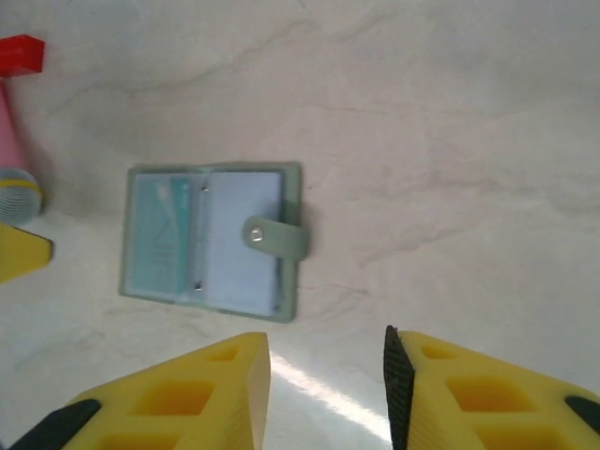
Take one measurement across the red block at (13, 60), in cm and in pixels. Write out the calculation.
Real size ~ 3.8 cm
Opposite edges: (13, 36), (13, 75)
Size in the image = 75 - 36 = 39 px
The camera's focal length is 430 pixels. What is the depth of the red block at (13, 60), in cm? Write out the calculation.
Depth = focal length * real size / size in the image = 430 * 3.8 / 39 = 41.9 cm
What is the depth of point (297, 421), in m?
0.27
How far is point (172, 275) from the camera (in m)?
0.32
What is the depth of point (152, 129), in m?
0.35
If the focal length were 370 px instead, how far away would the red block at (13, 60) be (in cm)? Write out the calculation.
Depth = focal length * real size / size in the image = 370 * 3.8 / 39 = 36.1 cm
